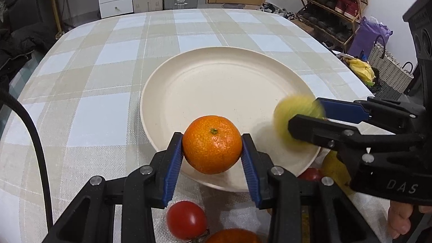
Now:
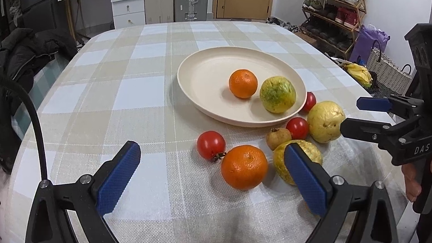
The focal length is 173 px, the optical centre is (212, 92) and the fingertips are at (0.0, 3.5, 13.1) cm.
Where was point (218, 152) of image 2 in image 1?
[196, 237]
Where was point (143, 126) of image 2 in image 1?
[100, 172]
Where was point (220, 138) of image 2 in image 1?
[198, 212]
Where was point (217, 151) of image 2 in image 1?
[193, 235]
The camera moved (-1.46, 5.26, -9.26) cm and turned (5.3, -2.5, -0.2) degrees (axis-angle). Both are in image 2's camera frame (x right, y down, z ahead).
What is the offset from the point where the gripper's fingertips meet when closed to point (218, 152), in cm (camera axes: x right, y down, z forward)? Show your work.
Match in image 1: (196, 237)
Lens distortion: too large to triangulate
Depth ≈ 20.0 cm
Right of the camera ≈ 0.8 cm
Down from the camera ≈ 7.2 cm
Offset = (right, down, depth) - fingertips = (0.8, 7.2, 20.0) - (0.0, 3.5, 13.1) = (0.8, 3.7, 6.9) cm
If I closed now, would that point be between the fingertips? no
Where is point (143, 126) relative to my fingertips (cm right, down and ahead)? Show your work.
Match in image 1: (100, 172)
Lens distortion: too large to triangulate
Depth ≈ 23.0 cm
Right of the camera ≈ -9.8 cm
Down from the camera ≈ 4.8 cm
Offset = (right, down, depth) - fingertips = (-9.8, 4.8, 23.0) - (0.0, 3.5, 13.1) = (-9.8, 1.3, 9.9) cm
If I closed now, would that point be between the fingertips? no
